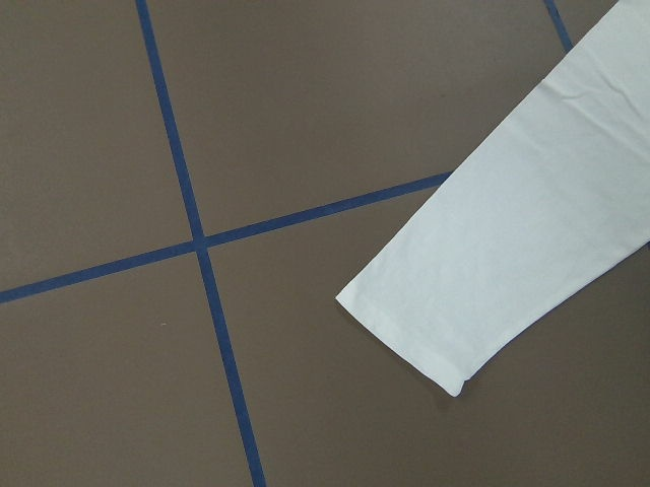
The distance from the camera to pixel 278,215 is 42.4 cm.
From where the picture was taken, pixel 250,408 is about 39.1 cm away.
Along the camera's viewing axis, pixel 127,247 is 41.2 cm out.
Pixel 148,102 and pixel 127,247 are 13.7 cm apart.
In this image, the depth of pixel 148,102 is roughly 43.9 cm.
